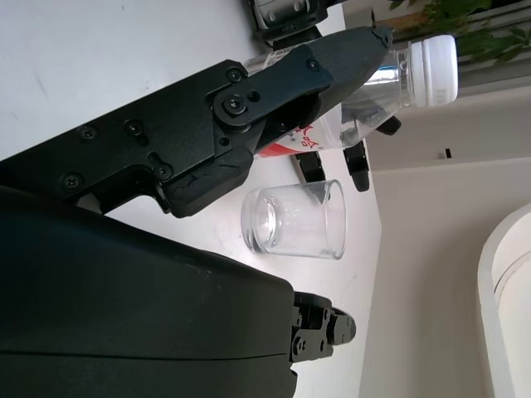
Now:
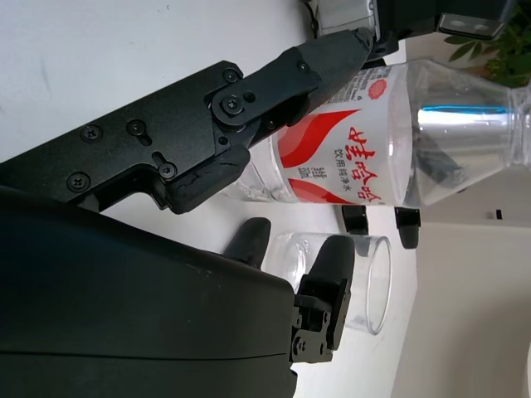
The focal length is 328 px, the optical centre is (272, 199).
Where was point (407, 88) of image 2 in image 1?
hidden
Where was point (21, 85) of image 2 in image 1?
[23, 92]
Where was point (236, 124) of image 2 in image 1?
on the gripper
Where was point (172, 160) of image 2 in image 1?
moved
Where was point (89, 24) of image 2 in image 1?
[63, 33]
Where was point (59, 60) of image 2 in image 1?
[46, 67]
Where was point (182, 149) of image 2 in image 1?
moved
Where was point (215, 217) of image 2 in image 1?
hidden
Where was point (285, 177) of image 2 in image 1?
hidden
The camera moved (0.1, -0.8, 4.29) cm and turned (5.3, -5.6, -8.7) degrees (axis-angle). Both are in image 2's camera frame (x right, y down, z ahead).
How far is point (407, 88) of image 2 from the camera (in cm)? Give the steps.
Same point in image 1: hidden, so can't triangulate
Depth by eye ~ 12.0 cm
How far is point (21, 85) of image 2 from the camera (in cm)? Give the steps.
Same point in image 1: (23, 92)
Lens distortion: small
With the camera's turn undone = (23, 92) rotated by (-5.3, 5.6, 8.7) degrees = (91, 100)
Shift in x = 91 - 21 = 70 px
Pixels from centre = 91 - 272 = -181 px
Depth = (focal length * move right - pixels from centre * move ahead) / shift = (328 * 0.1 - (-181) * 4.29) / 70 = (32.8 - (-776.49)) / 70 = 809.29 / 70 = 11.6 cm
